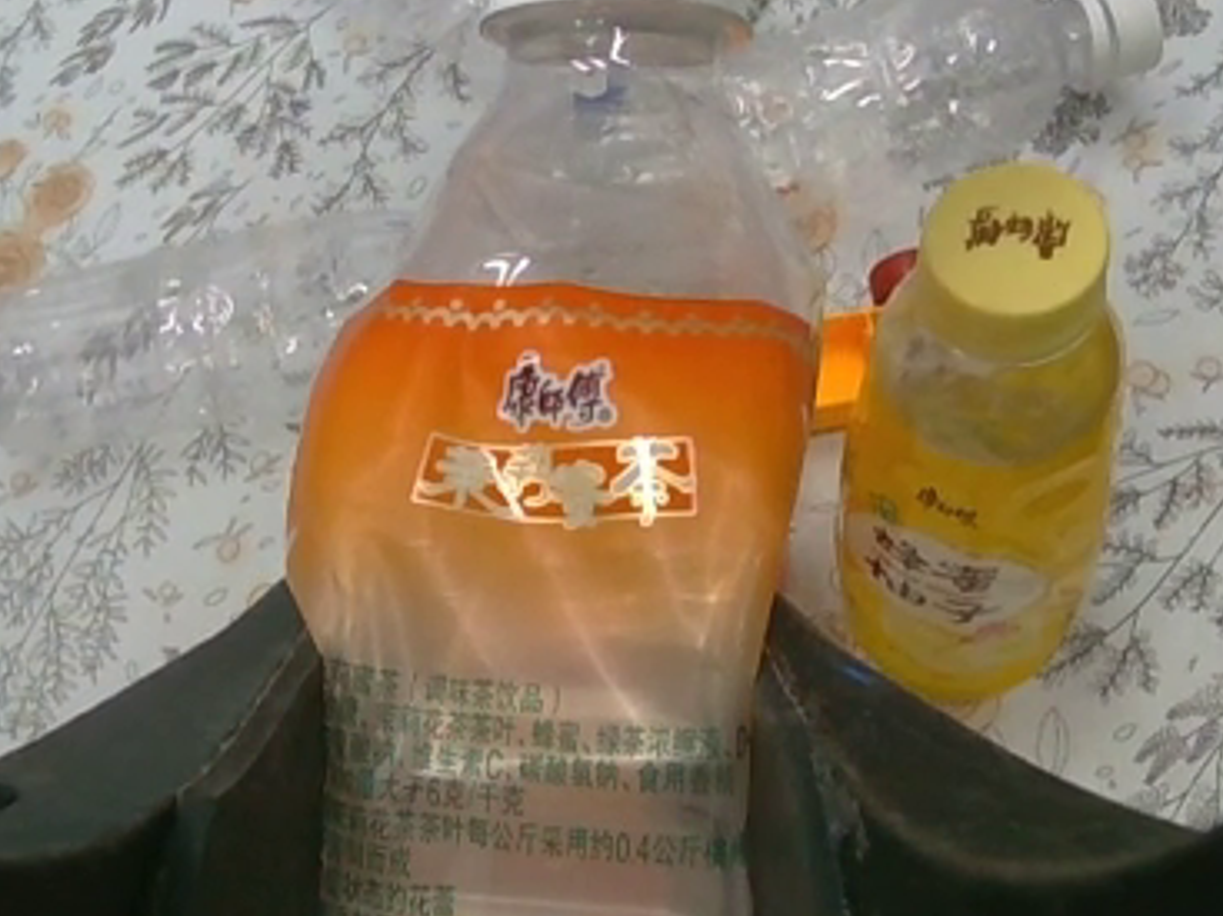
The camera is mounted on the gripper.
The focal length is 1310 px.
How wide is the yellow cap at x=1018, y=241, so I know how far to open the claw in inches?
1.1 inches.
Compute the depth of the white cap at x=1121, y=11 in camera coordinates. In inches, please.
16.6 inches.
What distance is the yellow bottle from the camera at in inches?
9.5 inches.
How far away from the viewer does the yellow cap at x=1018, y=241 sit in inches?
8.3 inches.
